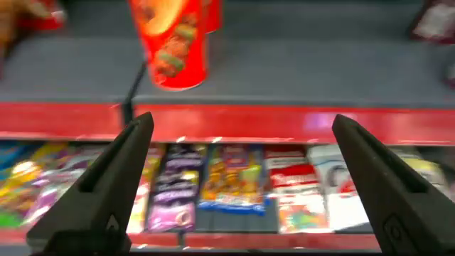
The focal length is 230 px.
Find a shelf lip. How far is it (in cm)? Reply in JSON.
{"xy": [188, 123], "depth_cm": 24.6}
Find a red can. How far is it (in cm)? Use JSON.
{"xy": [169, 20], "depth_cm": 20.2}
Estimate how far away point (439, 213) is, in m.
0.070
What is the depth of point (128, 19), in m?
0.377
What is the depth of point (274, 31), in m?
0.358
